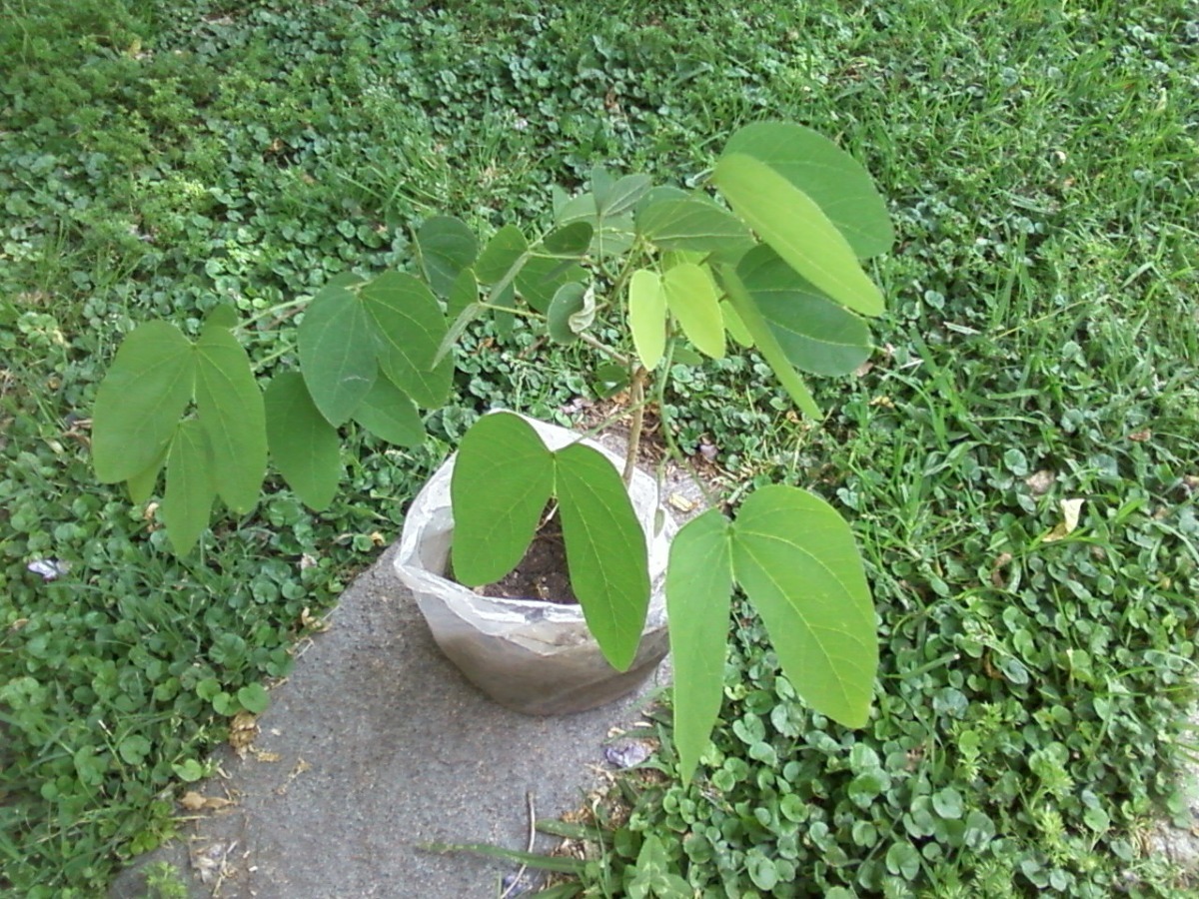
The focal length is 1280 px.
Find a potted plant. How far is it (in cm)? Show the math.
Position in the image: (506, 463)
Opposite edges: (98, 398), (853, 368)
Size in pixels = √((853 - 98)² + (398 - 368)²) = 756 px
Physical size ≈ 47.6 cm
Distance = focal length · physical size / size in pixels = 1280 · 47.6 / 756 = 80.6 cm
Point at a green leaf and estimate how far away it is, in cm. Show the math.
Position in the image: (697, 629)
Opposite edges: (688, 783), (705, 511)
Size in pixels = √((705 - 688)² + (783 - 511)²) = 273 px
Physical size ≈ 15.2 cm
Distance = focal length · physical size / size in pixels = 1280 · 15.2 / 273 = 71.3 cm
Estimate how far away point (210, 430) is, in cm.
81.7
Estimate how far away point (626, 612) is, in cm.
78.1
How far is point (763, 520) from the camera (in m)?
0.76
